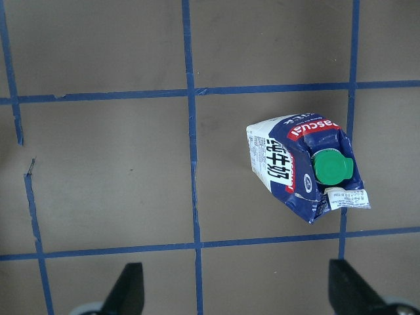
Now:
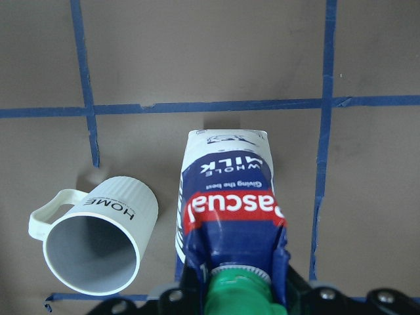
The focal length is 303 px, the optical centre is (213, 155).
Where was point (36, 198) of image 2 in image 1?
out of view
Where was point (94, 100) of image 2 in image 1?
[17, 92]
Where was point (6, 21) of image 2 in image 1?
out of view
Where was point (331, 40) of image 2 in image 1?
[188, 48]
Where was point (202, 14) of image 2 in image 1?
[97, 29]
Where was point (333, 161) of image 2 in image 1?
[200, 134]
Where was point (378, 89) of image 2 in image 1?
[225, 82]
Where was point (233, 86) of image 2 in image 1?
[123, 80]
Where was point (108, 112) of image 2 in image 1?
[29, 101]
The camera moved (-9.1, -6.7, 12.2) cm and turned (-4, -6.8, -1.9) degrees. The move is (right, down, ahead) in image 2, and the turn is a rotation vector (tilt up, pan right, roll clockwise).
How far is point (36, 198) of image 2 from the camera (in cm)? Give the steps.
Match in image 1: out of view, so can't triangulate
Estimated depth ≈ 35.1 cm
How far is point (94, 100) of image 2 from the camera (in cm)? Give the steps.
Match in image 1: (17, 92)
Lens distortion: small
Corrected for the turn = (17, 92) rotated by (4, 6.8, 1.9) degrees = (64, 69)
Shift in y = 69 - 100 = -31 px
Pixels from centre = 69 - 155 = -86 px
Depth = (focal length · move down - pixels from centre · move ahead) / shift = (303 · (-6.7) - (-86) · 12.2) / (-31) = (-2030.1 - (-1049.2)) / (-31) = -980.9 / (-31) = 31.6 cm
